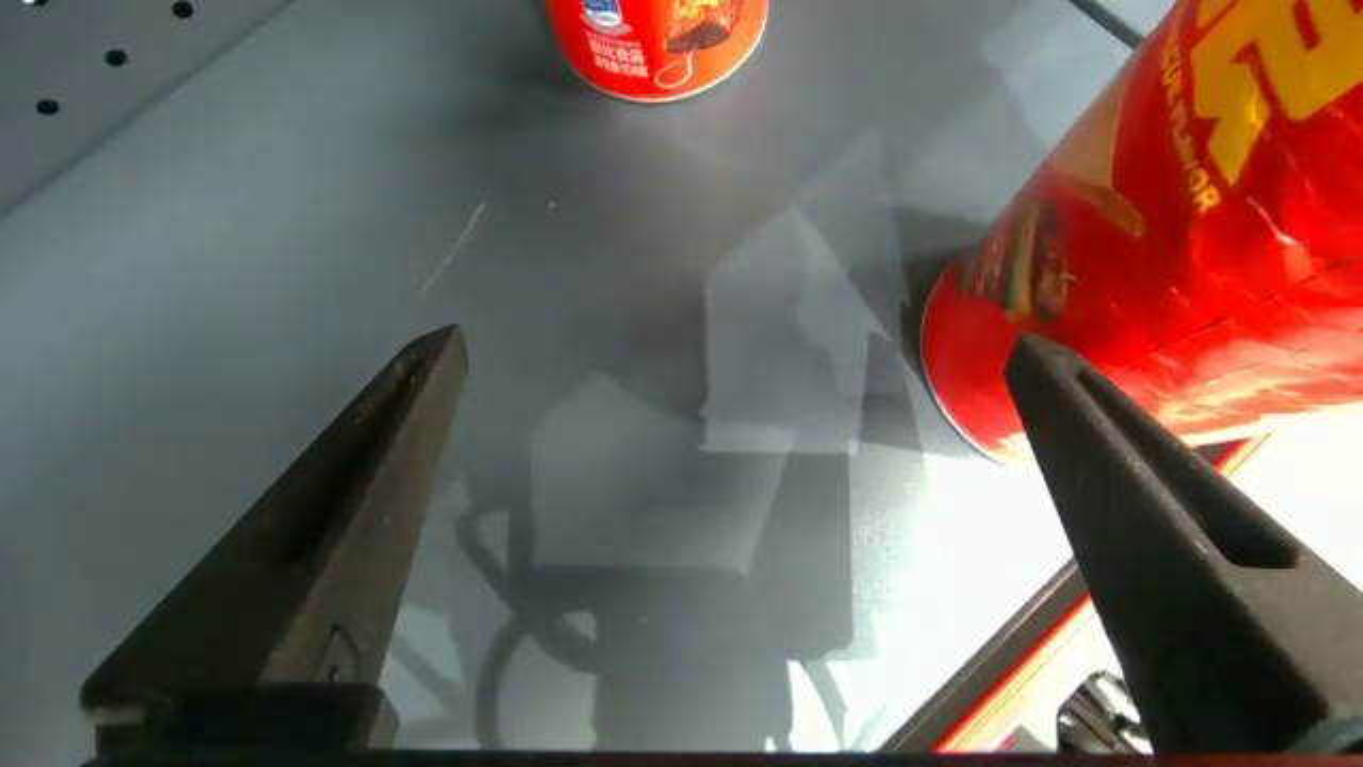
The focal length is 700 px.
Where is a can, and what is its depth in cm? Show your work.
Pixel: (650, 50)
Endpoints: (563, 51), (752, 51)
Apparent size = 752 - 563 = 189 px
Actual size ≈ 5.3 cm
Depth = focal length * actual size / apparent size = 700 * 5.3 / 189 = 19.6 cm
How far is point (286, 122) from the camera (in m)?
0.196
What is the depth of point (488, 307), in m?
0.180
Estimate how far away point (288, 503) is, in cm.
8.3
